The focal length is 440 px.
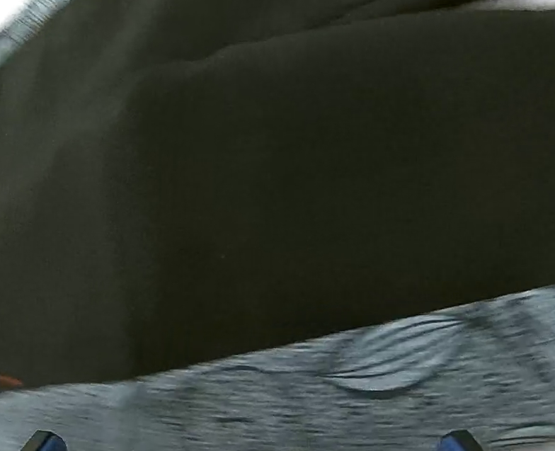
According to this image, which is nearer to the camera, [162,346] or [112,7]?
[162,346]

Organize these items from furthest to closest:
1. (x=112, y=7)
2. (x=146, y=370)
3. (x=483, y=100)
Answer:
(x=112, y=7) → (x=146, y=370) → (x=483, y=100)

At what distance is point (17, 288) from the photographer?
230 mm

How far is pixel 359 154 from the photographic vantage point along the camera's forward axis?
14.5cm

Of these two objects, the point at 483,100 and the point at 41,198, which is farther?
the point at 41,198

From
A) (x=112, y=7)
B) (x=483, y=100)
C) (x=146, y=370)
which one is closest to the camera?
(x=483, y=100)

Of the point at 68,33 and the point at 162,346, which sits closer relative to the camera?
the point at 162,346

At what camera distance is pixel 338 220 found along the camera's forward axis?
5.84 inches

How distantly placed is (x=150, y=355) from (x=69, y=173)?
0.371ft

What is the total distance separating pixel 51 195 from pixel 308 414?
0.18m

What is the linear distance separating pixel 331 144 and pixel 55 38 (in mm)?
250

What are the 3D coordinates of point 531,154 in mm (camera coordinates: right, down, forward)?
(83, -27, 124)

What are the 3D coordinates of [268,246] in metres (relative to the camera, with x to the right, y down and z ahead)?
(-0.003, 0.007, 0.158)

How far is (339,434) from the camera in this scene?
5.70 inches

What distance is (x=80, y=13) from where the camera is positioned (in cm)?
26.7

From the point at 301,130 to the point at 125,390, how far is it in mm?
137

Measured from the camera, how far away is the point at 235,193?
0.536 ft

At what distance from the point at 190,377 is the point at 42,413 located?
109 millimetres

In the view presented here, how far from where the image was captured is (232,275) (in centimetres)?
16.4

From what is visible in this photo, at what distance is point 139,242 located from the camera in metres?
0.18

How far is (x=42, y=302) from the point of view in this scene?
21.4 centimetres

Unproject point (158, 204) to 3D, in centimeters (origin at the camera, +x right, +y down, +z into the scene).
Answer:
(-5.0, -1.0, 18.0)

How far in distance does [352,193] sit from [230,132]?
54 mm
